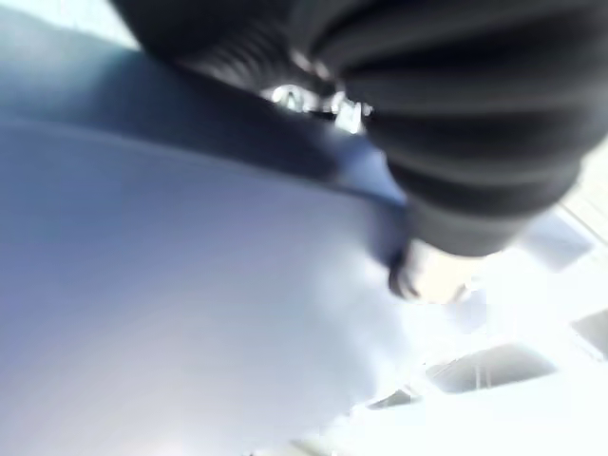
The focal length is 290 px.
(1) Which is closest to the camera between the spot at pixel [55, 151] and the spot at pixel [242, 70]?
Solution: spot at pixel [55, 151]
(2) Is the spot at pixel [201, 347] in excess of 26 cm from the lens?
Solution: nope
(3) From this vantage point, how far off is the spot at pixel [173, 185], in cm?
Solution: 7.5
(4) Guess how far the spot at pixel [48, 31] is from the lens. (in cm)
Solution: 12.0
(5) how far the spot at pixel [201, 347] from the spot at pixel [48, 31]
(in cm)
Solution: 15.7
(6) I'd like the distance from the camera to the spot at pixel [94, 329]. (in cm)
Solution: 12.1
(7) Give me the depth of the spot at pixel [329, 91]. (in cm)
Solution: 13.7
